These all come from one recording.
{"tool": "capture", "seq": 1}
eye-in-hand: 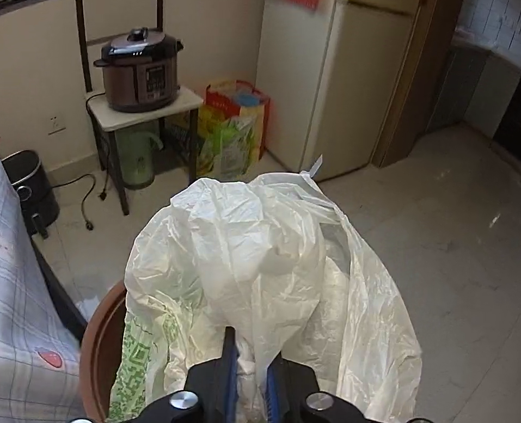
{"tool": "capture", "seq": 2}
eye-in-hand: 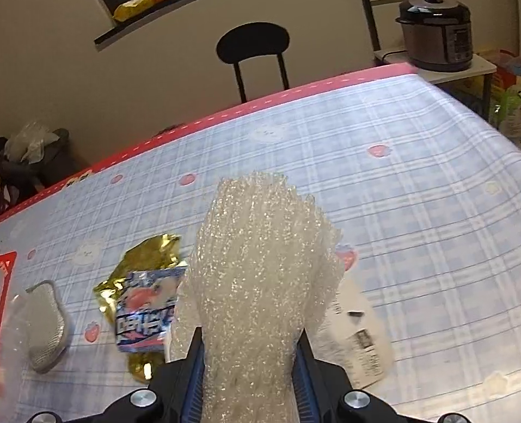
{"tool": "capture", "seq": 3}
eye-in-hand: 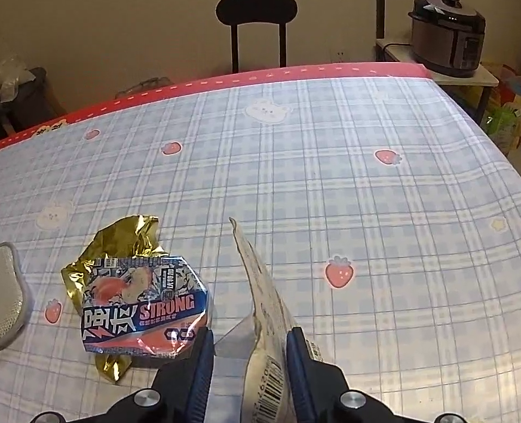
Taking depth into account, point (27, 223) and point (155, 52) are 1.0 meters apart.
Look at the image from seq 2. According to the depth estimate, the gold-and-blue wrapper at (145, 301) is 0.3 meters from the camera.
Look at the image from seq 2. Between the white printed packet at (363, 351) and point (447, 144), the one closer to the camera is the white printed packet at (363, 351).
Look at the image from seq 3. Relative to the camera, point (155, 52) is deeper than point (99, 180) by 0.8 meters.
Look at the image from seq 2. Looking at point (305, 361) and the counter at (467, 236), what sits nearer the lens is point (305, 361).
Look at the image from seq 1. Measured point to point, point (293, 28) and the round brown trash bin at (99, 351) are 1.4 meters apart.
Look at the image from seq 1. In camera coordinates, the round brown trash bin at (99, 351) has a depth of 0.3 meters.
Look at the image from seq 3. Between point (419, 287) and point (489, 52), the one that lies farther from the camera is point (489, 52).
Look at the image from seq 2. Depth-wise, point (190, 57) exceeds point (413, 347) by 1.0 meters.
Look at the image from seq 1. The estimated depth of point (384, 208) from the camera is 1.6 meters.
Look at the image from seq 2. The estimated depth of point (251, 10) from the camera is 1.1 meters.
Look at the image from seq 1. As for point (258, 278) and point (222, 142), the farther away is point (222, 142).
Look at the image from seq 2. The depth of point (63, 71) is 1.2 meters.
